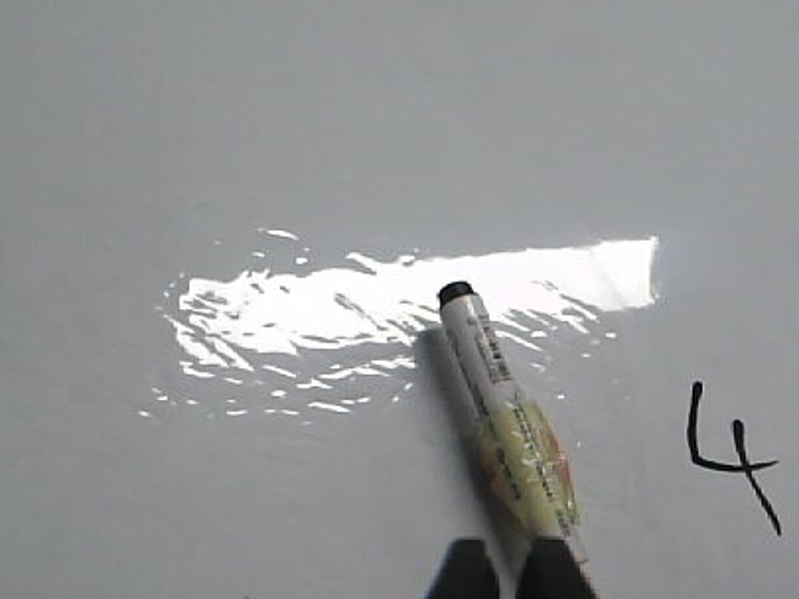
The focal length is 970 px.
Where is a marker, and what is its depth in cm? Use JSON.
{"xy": [521, 456], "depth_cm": 32.2}
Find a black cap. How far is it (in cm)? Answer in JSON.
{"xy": [460, 288], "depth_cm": 33.9}
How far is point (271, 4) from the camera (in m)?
0.384
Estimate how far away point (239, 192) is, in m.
0.351
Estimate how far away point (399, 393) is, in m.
0.341
